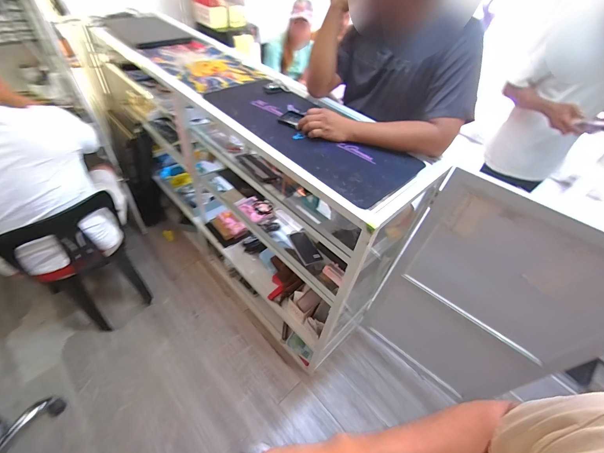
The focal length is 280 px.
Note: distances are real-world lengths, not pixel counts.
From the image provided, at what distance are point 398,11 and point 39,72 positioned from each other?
155.7 cm

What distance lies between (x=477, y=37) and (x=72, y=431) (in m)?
1.88

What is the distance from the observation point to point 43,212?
0.91m

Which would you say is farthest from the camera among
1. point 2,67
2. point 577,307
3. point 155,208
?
point 155,208

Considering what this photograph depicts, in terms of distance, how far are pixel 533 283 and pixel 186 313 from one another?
58.21 inches

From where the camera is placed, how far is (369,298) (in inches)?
54.21

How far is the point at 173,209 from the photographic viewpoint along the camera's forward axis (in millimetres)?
1828

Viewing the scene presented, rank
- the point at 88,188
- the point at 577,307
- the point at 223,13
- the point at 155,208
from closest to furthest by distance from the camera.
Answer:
the point at 577,307
the point at 88,188
the point at 223,13
the point at 155,208

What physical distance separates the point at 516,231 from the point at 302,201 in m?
0.81

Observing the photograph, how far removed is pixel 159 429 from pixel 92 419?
277mm

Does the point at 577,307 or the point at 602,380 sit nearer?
the point at 577,307

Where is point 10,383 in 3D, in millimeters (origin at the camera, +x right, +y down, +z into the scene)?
(-1304, 702, 1235)

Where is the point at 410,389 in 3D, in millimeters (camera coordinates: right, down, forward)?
(535, 806, 1410)

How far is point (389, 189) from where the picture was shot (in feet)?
2.17

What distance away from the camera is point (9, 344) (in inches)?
52.91

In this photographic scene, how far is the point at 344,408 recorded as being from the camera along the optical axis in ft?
4.16

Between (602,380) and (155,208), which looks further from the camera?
(155,208)

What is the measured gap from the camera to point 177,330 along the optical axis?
56.14 inches

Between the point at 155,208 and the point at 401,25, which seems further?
the point at 155,208

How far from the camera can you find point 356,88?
91.0 cm

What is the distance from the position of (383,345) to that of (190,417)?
0.96 meters

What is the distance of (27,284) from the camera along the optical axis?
4.725 feet

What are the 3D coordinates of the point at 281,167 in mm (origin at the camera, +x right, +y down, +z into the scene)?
(-56, -155, 738)
